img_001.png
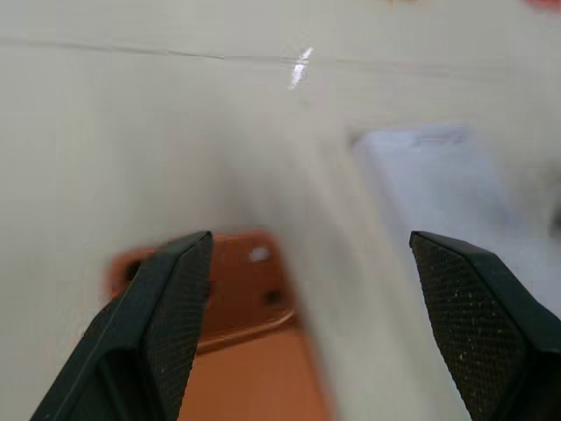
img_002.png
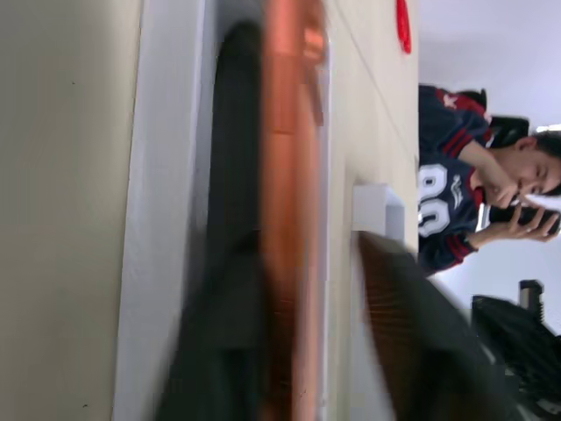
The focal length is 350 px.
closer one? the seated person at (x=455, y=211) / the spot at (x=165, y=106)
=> the spot at (x=165, y=106)
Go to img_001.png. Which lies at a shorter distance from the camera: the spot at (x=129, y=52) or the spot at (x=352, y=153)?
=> the spot at (x=129, y=52)
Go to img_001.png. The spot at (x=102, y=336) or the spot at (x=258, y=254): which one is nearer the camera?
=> the spot at (x=102, y=336)
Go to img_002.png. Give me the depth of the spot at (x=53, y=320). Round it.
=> 8 centimeters
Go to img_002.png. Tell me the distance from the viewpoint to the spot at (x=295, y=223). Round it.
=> 7 centimeters
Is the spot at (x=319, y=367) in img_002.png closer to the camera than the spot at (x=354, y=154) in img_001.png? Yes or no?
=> yes
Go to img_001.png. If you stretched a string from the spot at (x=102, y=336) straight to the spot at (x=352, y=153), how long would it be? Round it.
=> 20 centimeters
